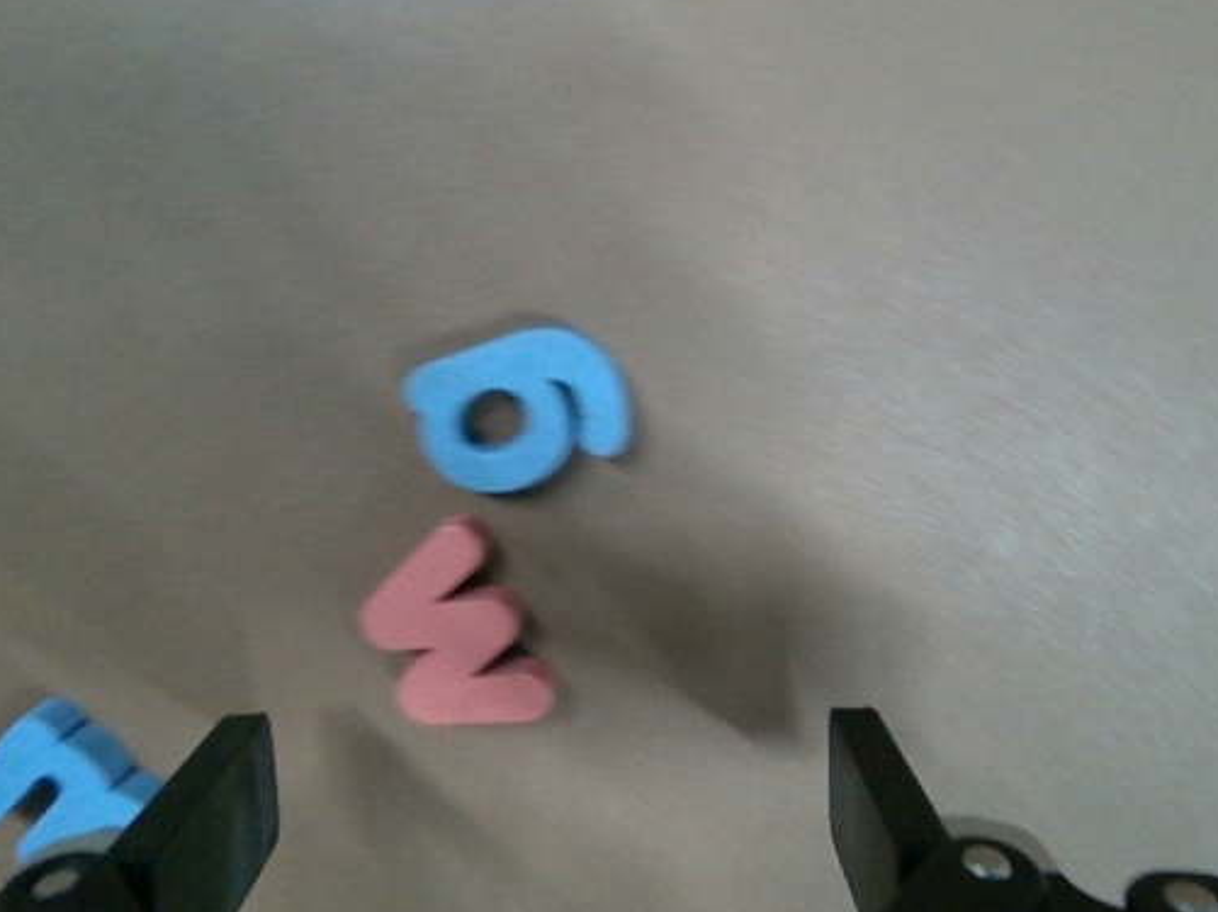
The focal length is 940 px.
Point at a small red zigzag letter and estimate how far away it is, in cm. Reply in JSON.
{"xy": [419, 609], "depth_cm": 15.5}
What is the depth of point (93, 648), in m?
0.17
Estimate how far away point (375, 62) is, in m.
0.15
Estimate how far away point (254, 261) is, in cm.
15.7
